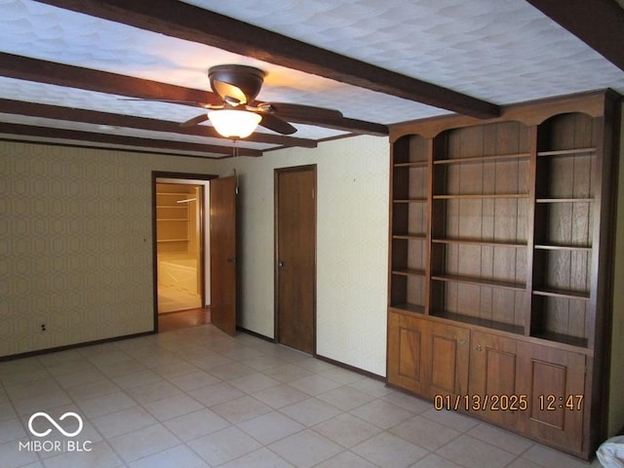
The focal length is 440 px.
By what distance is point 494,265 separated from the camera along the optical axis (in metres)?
3.52

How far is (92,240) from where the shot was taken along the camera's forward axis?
527 cm

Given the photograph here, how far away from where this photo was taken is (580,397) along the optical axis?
2891 mm

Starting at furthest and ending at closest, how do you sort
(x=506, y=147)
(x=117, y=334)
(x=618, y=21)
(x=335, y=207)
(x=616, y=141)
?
(x=117, y=334)
(x=335, y=207)
(x=506, y=147)
(x=616, y=141)
(x=618, y=21)

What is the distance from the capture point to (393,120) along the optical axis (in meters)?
3.70

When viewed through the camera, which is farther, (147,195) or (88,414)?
(147,195)

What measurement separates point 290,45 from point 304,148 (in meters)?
3.05

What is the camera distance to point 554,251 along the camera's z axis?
320 cm

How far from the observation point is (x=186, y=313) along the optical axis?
22.9 feet

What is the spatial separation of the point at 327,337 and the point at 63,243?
3184 millimetres

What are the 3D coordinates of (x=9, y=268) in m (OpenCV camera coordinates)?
(-3.24, 0.37, 4.74)

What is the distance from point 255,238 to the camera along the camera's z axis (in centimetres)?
579

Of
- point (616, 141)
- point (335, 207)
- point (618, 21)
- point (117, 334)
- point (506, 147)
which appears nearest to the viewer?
point (618, 21)

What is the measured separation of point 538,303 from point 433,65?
6.39 feet

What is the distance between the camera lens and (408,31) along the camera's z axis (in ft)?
6.06

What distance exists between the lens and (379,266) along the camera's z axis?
4172mm

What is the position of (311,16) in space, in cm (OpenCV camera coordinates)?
(0, -83, 169)

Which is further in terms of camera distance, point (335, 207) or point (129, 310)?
point (129, 310)

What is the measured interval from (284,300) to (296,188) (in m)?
1.37

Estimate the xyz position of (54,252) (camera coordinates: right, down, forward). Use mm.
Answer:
(-2917, 204, 5000)

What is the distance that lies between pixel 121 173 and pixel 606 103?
5.00m

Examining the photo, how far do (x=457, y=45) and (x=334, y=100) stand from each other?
113 cm

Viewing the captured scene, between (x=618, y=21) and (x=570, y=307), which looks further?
(x=570, y=307)
